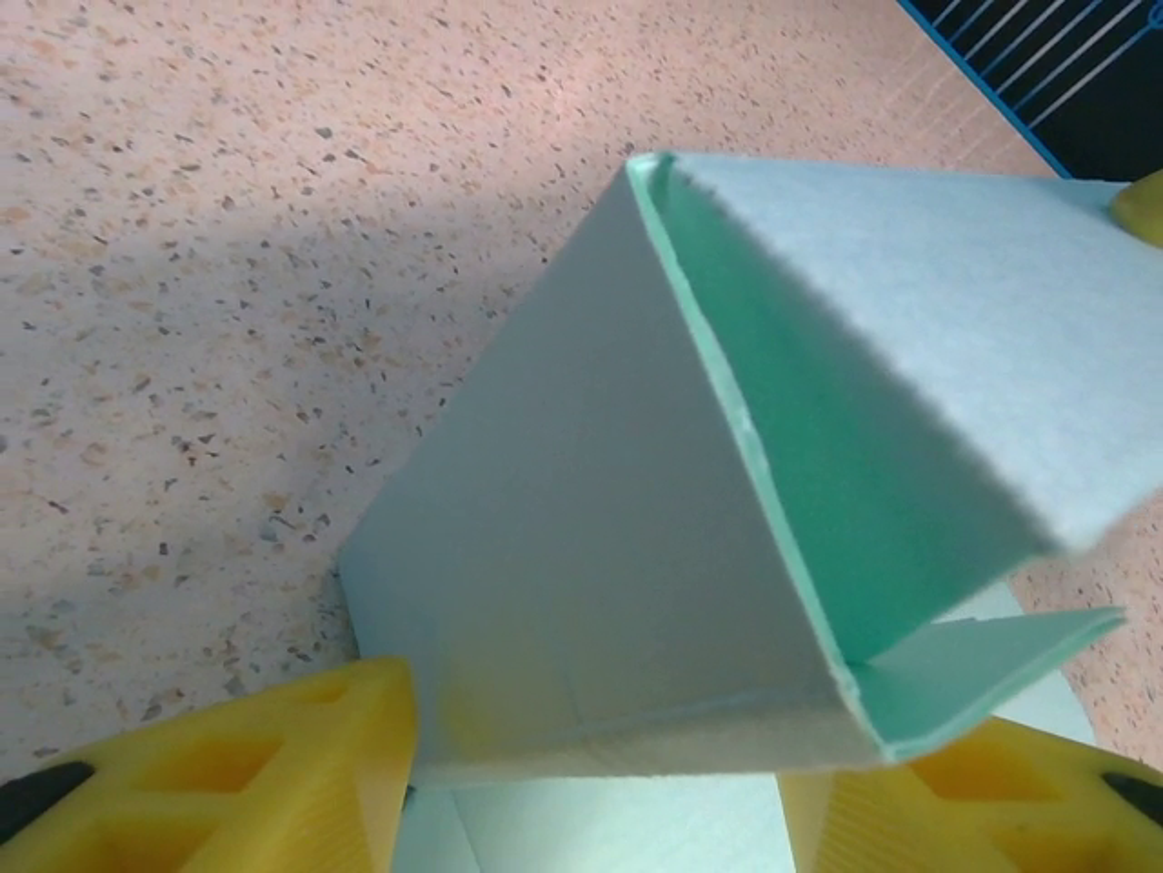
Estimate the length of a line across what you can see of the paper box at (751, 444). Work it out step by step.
Physical span ≈ 4.7 cm
Opposite edges: (740, 158), (764, 769)
Span in pixels = √((764 − 740)² + (769 − 158)²) = 611 px
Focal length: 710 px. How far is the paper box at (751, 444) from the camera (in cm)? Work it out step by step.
Distance = focal length × physical span / span in pixels = 710 × 4.7 / 611 = 5.5 cm
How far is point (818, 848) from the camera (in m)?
0.075
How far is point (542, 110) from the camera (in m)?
0.237
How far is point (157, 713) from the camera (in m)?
0.110
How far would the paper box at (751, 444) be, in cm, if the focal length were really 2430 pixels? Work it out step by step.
Distance = focal length × physical span / span in pixels = 2430 × 4.7 / 611 = 18.7 cm
